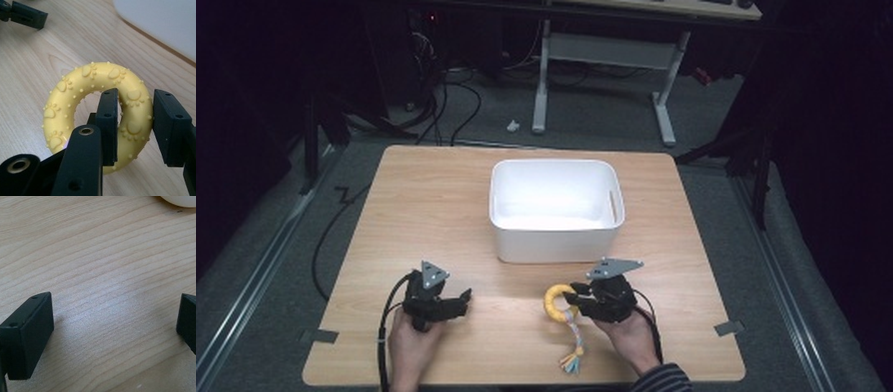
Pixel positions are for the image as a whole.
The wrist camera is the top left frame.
(1) Quick one: depth of the surface at x=57, y=24? Reply in plain English.
Solution: Roughly 25.1 centimetres from the viewpoint.
(2) How far is it from the surface at x=20, y=174 over to the surface at x=126, y=52? Reply in plain English.
Solution: Roughly 17.1 centimetres in a straight line.
(3) How distant is the surface at x=15, y=81 from the surface at x=75, y=92? Reply in plain English.
Solution: About 12.8 centimetres.
(4) I'm trying to figure out if the surface at x=20, y=174 or the surface at x=15, y=81 is closer to the camera. Which? Reply in plain English.
Solution: Pretty sure it's the surface at x=20, y=174.
(5) Depth ordering question: the surface at x=126, y=52 in front of the surface at x=75, y=92 relative to the camera? (yes/no)
Solution: No.
(6) Depth reading at the surface at x=39, y=40? Reply in plain English.
Solution: Close to 24.1 centimetres.
(7) How far from the surface at x=57, y=24 is the surface at x=100, y=51? Reply in plain English.
Solution: 8.4 centimetres
(8) Report the depth value at the surface at x=100, y=51. Reply in plain English.
Solution: Depth: 21.0 centimetres.
